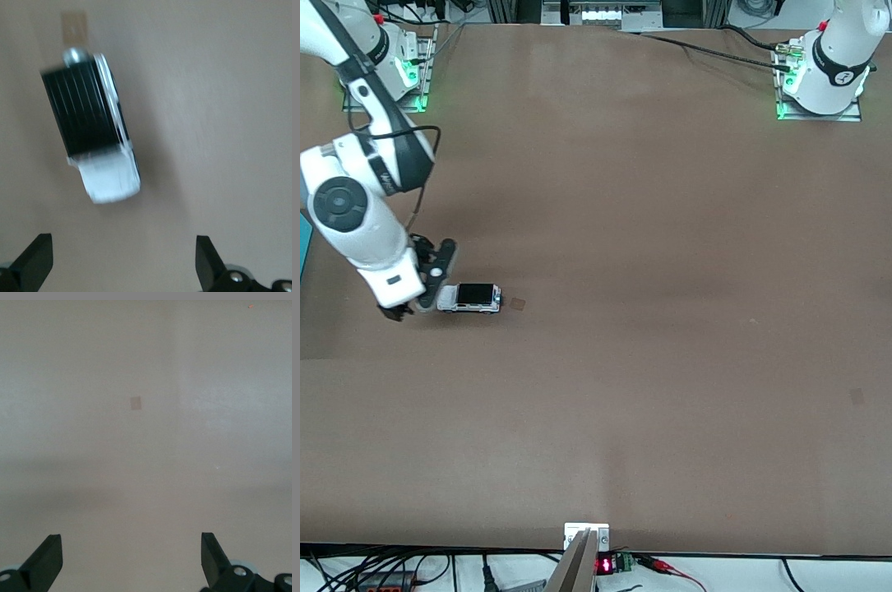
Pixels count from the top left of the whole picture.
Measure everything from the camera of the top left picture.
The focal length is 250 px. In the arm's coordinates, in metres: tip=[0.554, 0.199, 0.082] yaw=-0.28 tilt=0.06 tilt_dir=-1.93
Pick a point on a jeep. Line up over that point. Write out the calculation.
Jeep: pixel (93, 129)
Where the gripper would land: (131, 195)
Error right in the picture ≈ -0.024 m
Error up in the picture ≈ 0.073 m
Picture right, in the arm's axes = (cos(yaw), sin(yaw)) = (cos(-0.28), sin(-0.28)) = (0.961, -0.276)
Picture up, in the arm's axes = (-sin(yaw), cos(yaw)) = (0.276, 0.961)
Move = error right × picture right + error up × picture up = -0.024 × (0.961, -0.276) + 0.073 × (0.276, 0.961) = (-0.003, 0.077) m
Goal = tip + move = (0.554, 0.199) + (-0.003, 0.077) = (0.551, 0.276) m
Length of the move = √((-0.003)² + 0.077²) = 0.077 m
Already lined up (within 0.02 m)? 0.077 ≥ 0.02, so no
